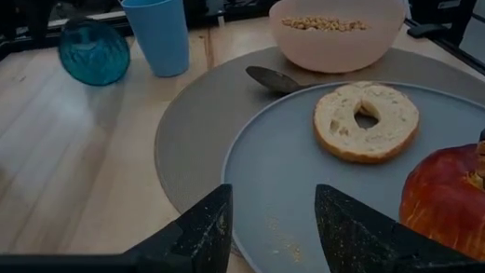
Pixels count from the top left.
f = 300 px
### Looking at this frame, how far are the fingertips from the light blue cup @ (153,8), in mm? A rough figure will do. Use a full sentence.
The straight-line distance between the gripper tips and the light blue cup @ (153,8) is 342 mm.

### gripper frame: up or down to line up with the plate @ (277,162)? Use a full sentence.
For pointing at the plate @ (277,162), the required vertical shift in the end effector's frame is down.

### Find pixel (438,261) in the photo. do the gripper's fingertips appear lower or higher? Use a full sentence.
In the photo, the gripper's fingertips appear higher than pixel (438,261).

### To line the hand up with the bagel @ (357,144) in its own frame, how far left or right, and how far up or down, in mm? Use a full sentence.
The in-plane displacement from the gripper axis to the bagel @ (357,144) amounts to 82 mm right and 32 mm down.

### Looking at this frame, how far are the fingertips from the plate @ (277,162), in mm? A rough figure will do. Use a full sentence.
The straight-line distance between the gripper tips and the plate @ (277,162) is 162 mm.

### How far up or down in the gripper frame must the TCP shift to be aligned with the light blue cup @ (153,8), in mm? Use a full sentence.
The TCP, moving up or down in the tool frame to center on the light blue cup @ (153,8), needs to go 90 mm up.

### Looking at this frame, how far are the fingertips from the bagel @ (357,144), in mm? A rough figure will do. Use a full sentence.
The straight-line distance between the gripper tips and the bagel @ (357,144) is 177 mm.

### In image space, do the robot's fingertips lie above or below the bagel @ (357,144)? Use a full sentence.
The robot's fingertips appear below the bagel @ (357,144) in the photo.

